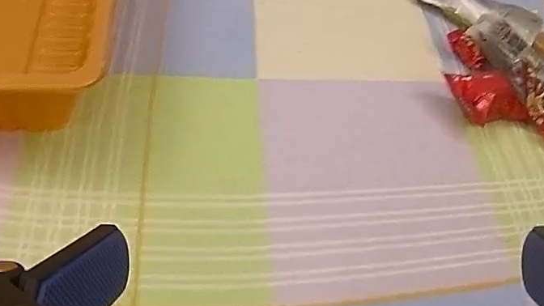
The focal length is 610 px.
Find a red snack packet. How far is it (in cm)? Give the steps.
Pixel: (483, 95)
Edges: (485, 72), (487, 122)
Size in the image = sqrt((487 - 485)^2 + (122 - 72)^2) = 50 px
True size: about 3.6 cm
Depth = focal length * true size / size in the image = 610 * 3.6 / 50 = 43.9 cm
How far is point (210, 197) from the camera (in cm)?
34.3
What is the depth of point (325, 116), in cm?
40.9
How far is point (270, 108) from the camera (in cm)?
40.6
